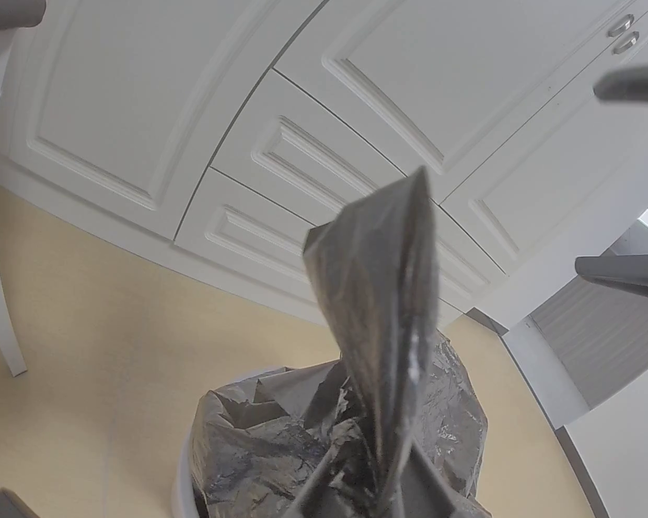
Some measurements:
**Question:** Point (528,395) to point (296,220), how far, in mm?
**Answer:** 2082 mm

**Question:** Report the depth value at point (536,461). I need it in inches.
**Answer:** 34.1 in

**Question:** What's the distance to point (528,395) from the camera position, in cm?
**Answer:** 146.3 cm

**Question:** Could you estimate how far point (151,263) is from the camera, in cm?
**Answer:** 54.7 cm

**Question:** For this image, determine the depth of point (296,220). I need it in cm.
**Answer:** 51.9 cm

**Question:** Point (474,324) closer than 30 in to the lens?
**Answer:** nope

